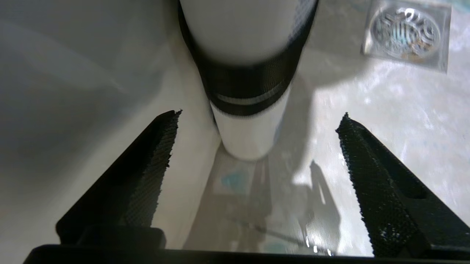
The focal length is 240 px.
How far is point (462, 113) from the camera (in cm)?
24.9
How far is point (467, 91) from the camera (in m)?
0.256
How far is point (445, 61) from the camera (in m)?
0.269
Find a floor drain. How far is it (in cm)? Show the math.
Position in the image: (405, 33)
Edges: (365, 23), (448, 39)
Apparent size = √((448 − 365)² + (39 − 23)²) = 85 px
Real size ≈ 9.7 cm
Depth = focal length × real size / apparent size = 240 × 9.7 / 85 = 27.4 cm
